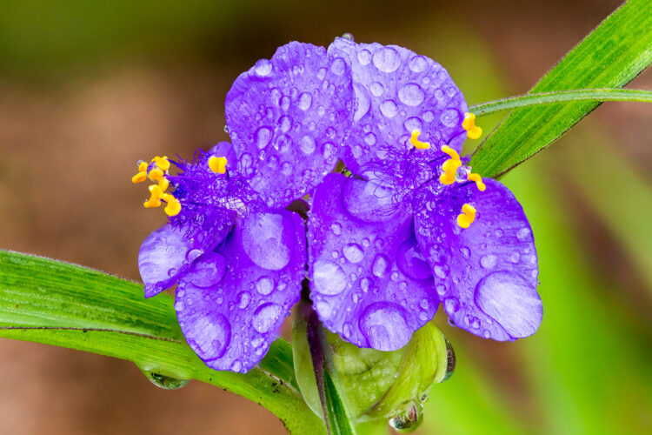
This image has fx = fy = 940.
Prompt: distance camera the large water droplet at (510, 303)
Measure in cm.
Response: 10.5 cm

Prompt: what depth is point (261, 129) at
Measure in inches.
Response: 4.3 in

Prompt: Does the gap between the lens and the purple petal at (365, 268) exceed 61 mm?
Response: yep

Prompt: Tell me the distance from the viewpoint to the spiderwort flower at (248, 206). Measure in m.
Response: 0.109 m

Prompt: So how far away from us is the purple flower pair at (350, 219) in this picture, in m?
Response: 0.106 m

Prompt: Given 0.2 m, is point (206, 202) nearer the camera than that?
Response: yep

